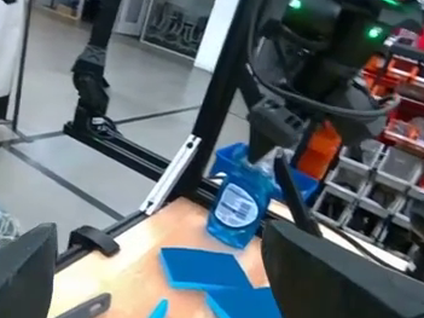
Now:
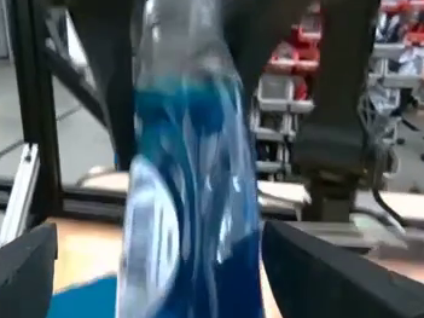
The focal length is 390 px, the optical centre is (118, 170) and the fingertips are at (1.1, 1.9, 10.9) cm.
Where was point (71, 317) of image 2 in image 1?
[194, 270]
